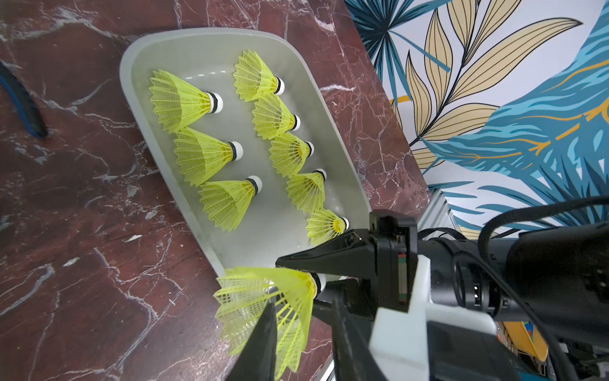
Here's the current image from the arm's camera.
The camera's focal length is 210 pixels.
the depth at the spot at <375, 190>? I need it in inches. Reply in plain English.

The spot at <375, 190> lies at roughly 19.3 in from the camera.

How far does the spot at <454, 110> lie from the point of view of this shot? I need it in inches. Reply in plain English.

From the viewpoint of this photo, the spot at <454, 110> is 22.1 in away.

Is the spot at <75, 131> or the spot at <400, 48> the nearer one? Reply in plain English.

Measured from the camera, the closer of the spot at <75, 131> and the spot at <400, 48> is the spot at <75, 131>.

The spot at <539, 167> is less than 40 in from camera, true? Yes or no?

yes

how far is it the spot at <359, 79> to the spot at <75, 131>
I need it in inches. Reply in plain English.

The Euclidean distance from the spot at <359, 79> to the spot at <75, 131> measures 21.2 in.

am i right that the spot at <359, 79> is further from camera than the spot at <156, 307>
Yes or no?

yes

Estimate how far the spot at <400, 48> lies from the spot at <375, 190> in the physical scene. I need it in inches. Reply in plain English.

Straight-line distance, the spot at <375, 190> to the spot at <400, 48>: 15.3 in.

